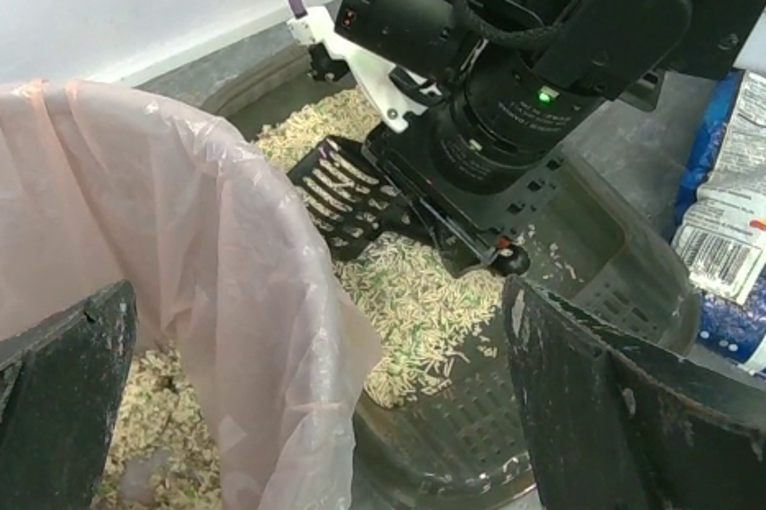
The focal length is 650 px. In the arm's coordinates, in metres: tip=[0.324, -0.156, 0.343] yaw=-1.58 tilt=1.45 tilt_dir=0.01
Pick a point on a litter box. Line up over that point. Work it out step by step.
Litter box: pixel (445, 458)
Spot straight below the gripper: (334, 380)
Offset right in the image ≈ 0.050 m
Offset up in the image ≈ 0.018 m (measured parallel to the ground, though from here the point appears below the landing spot)
Image right, in the arm's axes = (cos(yaw), sin(yaw)) = (cos(-1.58), sin(-1.58)) = (-0.009, -1.000)
Image up, in the arm's axes = (-sin(yaw), cos(yaw)) = (1.000, -0.009)
Move = offset right × image right + offset up × image up = 0.050 × (-0.009, -1.000) + 0.018 × (1.000, -0.009) = (0.018, -0.050) m
New position = tip + move = (0.324, -0.156) + (0.018, -0.050) = (0.342, -0.206) m
Length of the move = √(0.018² + (-0.050)²) = 0.053 m
Lined up before moving (within 0.02 m)? 0.053 ≥ 0.02, so no
